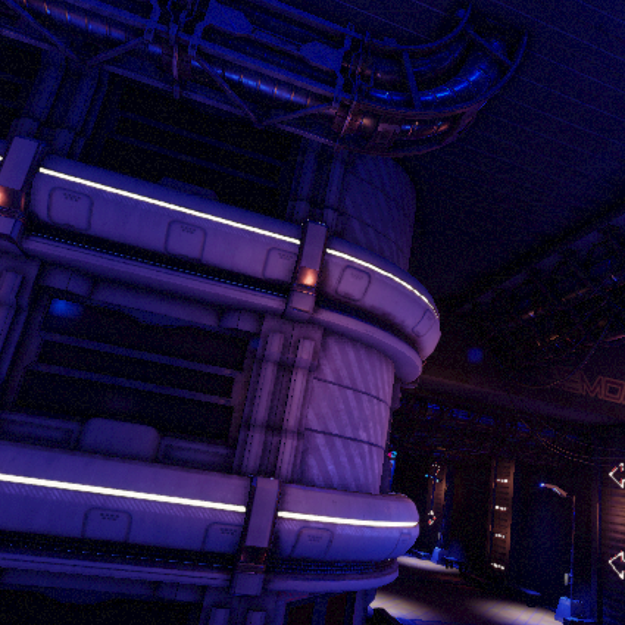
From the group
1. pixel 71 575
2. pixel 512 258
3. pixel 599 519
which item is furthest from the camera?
pixel 599 519

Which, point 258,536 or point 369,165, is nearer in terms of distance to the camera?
point 258,536

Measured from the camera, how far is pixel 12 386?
818 cm

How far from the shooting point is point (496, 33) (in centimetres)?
827

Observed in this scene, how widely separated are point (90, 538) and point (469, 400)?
17.9 metres

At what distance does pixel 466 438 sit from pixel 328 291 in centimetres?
1559

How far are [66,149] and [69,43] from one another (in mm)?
2227

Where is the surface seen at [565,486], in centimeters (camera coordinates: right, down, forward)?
(1388, 953, 2403)

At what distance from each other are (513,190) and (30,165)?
10.5 m

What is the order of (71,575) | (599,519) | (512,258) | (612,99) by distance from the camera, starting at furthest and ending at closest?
1. (599,519)
2. (512,258)
3. (612,99)
4. (71,575)

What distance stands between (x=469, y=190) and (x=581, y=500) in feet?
63.1

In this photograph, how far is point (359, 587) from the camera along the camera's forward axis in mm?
8099

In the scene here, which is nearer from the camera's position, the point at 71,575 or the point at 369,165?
the point at 71,575

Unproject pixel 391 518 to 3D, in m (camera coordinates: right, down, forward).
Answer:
(1.52, 3.91, 8.52)

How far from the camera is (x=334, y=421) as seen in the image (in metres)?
9.17

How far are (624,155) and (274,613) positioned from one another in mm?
11801

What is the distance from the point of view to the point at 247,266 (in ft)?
28.4

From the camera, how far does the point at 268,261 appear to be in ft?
28.4

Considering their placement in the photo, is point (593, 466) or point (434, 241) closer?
point (434, 241)

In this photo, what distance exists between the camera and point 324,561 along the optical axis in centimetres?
772

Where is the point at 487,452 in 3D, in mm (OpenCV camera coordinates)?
(9290, 7424, 23668)

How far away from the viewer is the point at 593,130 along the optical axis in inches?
385

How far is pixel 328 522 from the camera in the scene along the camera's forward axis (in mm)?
7604
